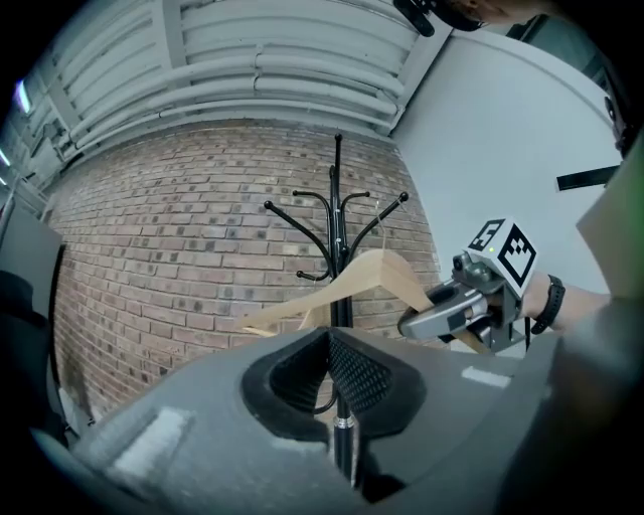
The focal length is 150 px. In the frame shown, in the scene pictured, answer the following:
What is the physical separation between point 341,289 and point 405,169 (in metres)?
1.175

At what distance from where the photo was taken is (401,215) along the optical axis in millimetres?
776

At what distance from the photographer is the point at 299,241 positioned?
59.7 cm

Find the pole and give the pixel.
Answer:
(341, 443)

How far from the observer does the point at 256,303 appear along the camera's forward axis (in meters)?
0.491

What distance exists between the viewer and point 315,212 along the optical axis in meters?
0.657

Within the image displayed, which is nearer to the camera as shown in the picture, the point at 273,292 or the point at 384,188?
the point at 273,292

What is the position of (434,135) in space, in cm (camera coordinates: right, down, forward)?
(71.7, -77.7, 69.9)

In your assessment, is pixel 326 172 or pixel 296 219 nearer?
pixel 296 219

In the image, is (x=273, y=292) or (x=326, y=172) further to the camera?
(x=326, y=172)

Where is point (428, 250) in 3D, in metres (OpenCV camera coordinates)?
(0.575, -0.022, 0.739)

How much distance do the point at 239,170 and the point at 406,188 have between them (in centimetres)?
98.0

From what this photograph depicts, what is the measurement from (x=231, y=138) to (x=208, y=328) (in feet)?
3.387

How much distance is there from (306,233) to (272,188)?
1.405 feet

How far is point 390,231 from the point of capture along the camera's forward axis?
2.355 feet

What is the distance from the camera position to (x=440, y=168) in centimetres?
70.0

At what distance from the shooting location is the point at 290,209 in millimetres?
635

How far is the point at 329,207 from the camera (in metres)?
0.454
